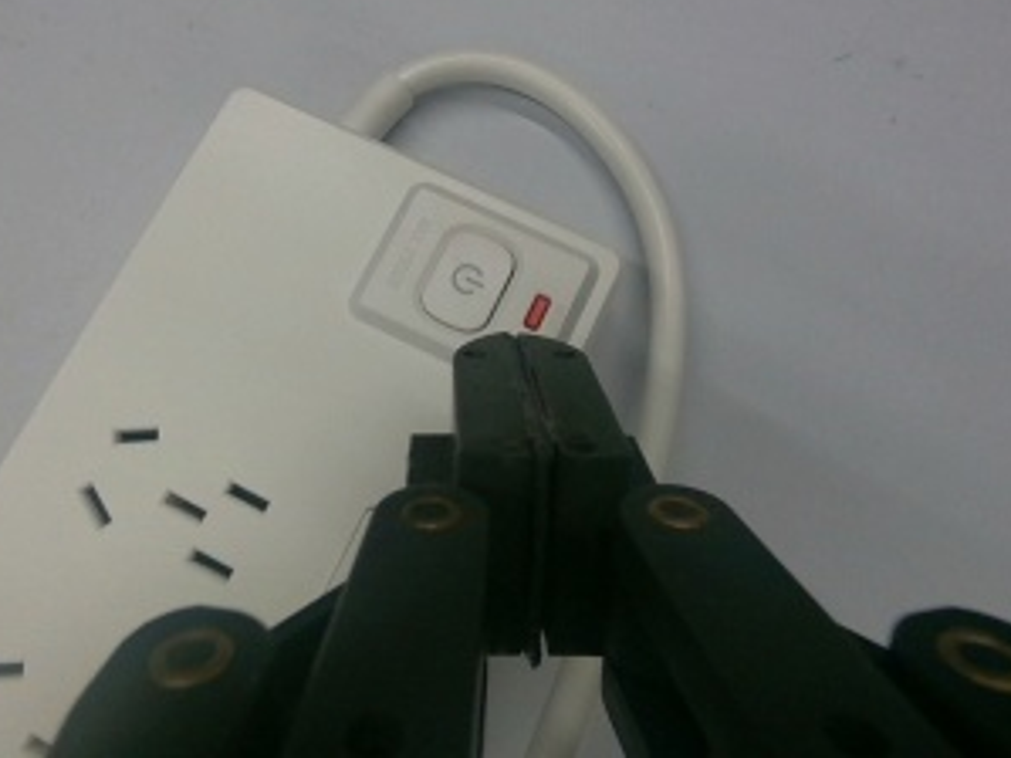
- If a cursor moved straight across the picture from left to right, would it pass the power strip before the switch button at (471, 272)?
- Yes
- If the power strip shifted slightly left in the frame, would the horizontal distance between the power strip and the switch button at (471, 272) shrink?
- No
